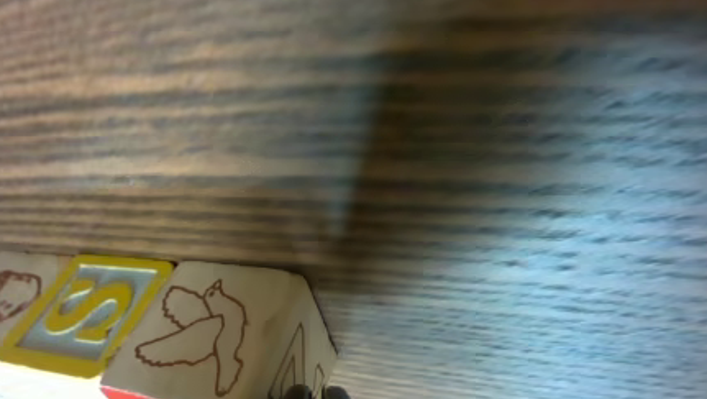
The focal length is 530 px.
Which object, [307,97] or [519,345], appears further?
[519,345]

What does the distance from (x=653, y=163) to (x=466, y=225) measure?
0.99 inches

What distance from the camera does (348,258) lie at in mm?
93

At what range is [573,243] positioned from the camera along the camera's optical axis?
77mm

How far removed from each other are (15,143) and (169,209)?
0.109 feet

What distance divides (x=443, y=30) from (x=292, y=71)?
20mm

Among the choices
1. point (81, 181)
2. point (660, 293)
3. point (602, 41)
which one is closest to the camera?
point (602, 41)

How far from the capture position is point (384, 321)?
0.102 meters

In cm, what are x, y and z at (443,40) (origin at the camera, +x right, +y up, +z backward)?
(1.0, 1.8, -6.3)

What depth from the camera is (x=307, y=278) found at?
0.100m

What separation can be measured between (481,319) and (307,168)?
4.1 cm

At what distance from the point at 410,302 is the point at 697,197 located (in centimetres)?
4.6

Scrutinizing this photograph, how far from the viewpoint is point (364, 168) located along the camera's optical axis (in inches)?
3.10

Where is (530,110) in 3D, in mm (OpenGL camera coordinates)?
(21, 10, -66)

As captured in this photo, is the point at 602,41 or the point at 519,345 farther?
the point at 519,345

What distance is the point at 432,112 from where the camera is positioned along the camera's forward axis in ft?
0.227

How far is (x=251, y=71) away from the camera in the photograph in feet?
0.238

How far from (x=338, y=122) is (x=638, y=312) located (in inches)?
2.10

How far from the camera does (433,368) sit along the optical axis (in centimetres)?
10.8

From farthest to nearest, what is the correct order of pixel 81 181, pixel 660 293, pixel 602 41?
pixel 81 181 > pixel 660 293 > pixel 602 41

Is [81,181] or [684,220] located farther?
[81,181]

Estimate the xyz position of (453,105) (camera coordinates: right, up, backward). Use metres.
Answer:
(0.012, 0.012, -0.068)

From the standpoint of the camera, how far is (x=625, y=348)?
8.8 centimetres
